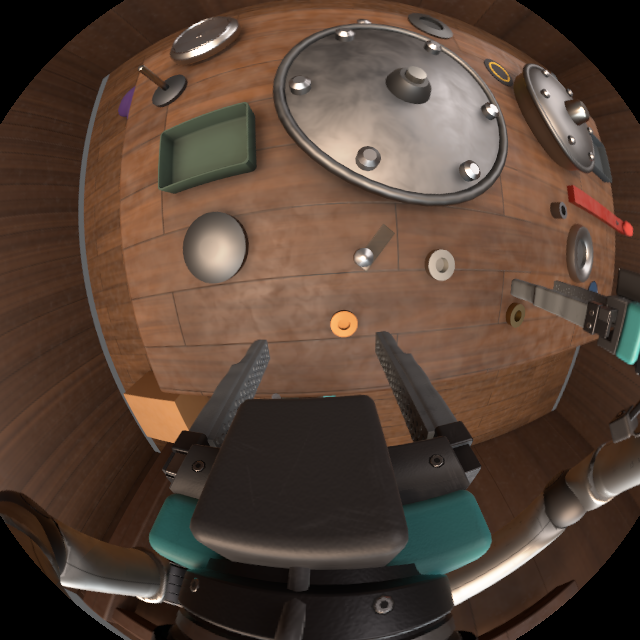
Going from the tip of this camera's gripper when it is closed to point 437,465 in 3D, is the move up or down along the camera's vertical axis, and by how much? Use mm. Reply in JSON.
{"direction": "down", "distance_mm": 19}

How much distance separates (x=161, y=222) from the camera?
345 mm

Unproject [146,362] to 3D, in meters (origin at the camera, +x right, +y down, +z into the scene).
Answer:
(-1.264, 0.310, 1.288)

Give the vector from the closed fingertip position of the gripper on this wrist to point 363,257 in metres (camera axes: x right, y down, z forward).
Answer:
(0.068, -0.119, 0.178)

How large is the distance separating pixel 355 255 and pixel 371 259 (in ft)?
0.09

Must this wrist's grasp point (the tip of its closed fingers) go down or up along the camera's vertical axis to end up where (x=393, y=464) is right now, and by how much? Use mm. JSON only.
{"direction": "down", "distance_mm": 19}

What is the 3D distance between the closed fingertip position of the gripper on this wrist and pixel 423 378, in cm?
8.4

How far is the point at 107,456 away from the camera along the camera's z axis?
1.04m

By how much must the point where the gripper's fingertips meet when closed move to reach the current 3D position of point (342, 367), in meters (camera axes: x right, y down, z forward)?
(0.043, 0.074, 0.269)

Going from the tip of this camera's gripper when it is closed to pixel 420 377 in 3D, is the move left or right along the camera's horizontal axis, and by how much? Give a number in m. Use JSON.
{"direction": "right", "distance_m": 0.048}

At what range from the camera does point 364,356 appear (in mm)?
429

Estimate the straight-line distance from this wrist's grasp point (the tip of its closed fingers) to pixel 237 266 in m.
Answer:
0.26

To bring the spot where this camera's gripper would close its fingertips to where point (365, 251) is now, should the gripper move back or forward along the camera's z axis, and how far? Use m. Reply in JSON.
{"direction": "forward", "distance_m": 0.177}

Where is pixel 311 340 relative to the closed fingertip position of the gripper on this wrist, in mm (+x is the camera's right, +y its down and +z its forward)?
(-17, 19, 252)

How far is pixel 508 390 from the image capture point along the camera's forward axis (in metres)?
1.34

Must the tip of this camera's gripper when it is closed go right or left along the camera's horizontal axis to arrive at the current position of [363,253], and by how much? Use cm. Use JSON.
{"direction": "right", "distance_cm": 6.8}

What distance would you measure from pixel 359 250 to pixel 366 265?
27 millimetres

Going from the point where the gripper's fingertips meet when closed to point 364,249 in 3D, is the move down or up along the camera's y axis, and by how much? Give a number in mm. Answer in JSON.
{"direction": "up", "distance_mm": 133}

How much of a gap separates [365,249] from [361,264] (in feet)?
0.08

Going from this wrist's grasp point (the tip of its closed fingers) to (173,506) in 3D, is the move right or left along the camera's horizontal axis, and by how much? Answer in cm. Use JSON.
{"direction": "left", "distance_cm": 3.8}
